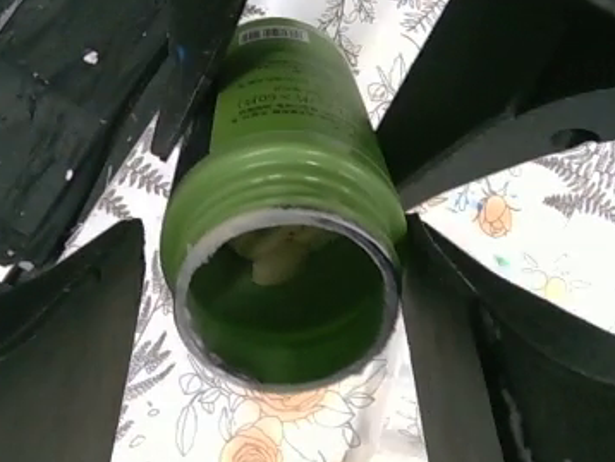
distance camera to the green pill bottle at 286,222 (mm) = 117
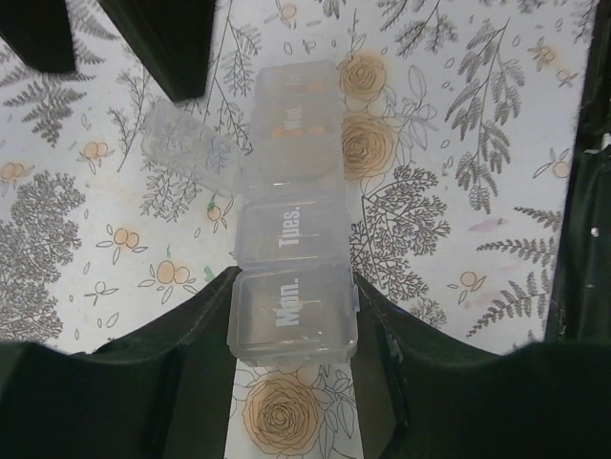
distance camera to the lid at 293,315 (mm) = 110
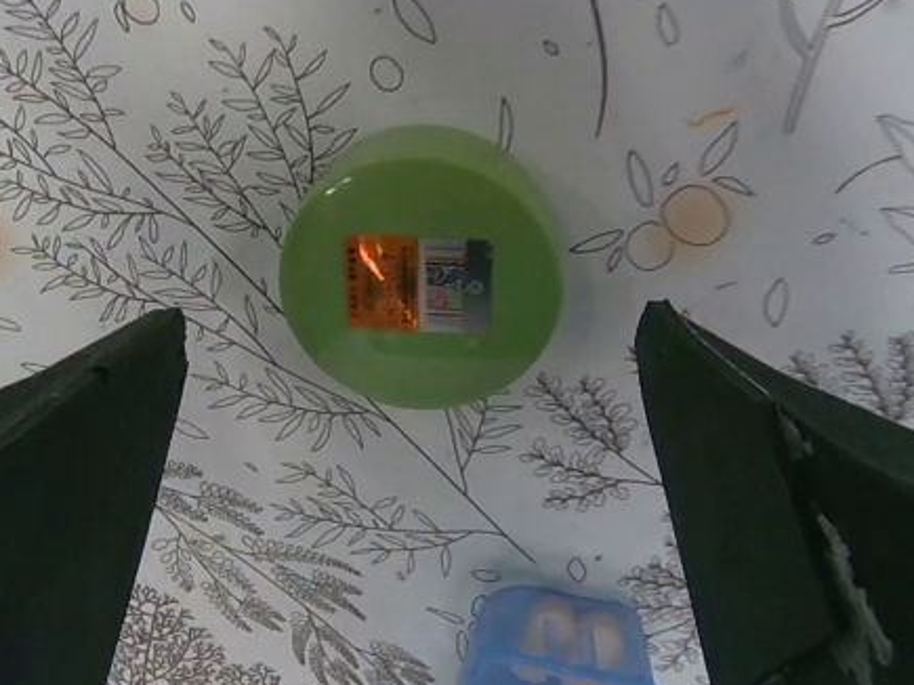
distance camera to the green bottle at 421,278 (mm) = 141
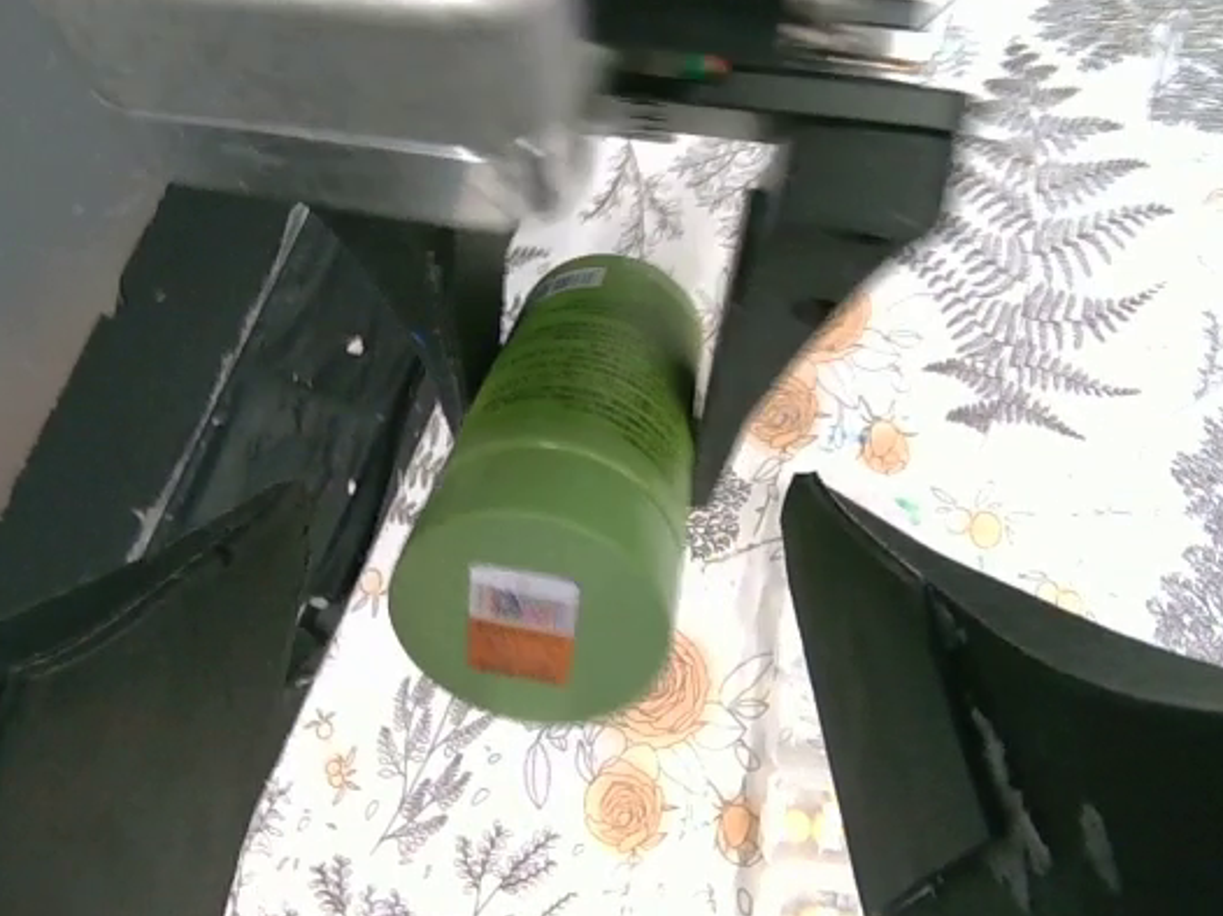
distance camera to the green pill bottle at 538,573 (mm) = 148
